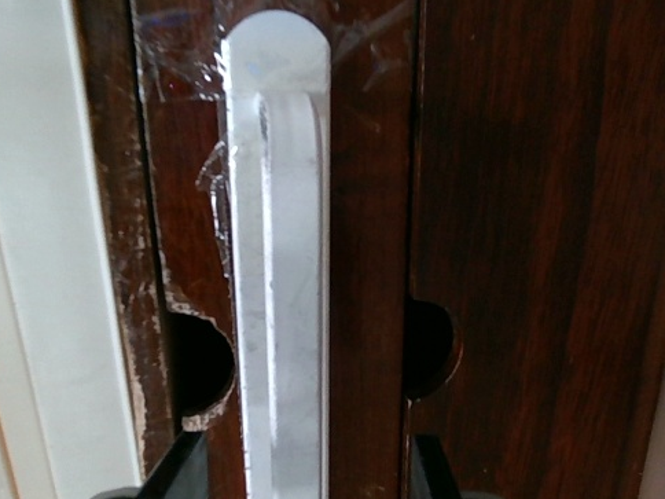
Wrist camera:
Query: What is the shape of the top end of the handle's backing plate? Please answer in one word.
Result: Rounded
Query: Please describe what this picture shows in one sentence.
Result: The picture shows a close view of a pale bar handle mounted vertically on dark reddish-brown wooden panels, with clear film or tape around it and a dark cutout on either side.
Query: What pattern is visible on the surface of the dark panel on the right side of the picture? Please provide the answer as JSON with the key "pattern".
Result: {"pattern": "wood grain"}
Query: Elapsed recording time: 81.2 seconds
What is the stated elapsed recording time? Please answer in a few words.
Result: 81.2 seconds
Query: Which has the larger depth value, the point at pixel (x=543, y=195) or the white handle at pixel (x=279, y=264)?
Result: point at pixel (x=543, y=195)
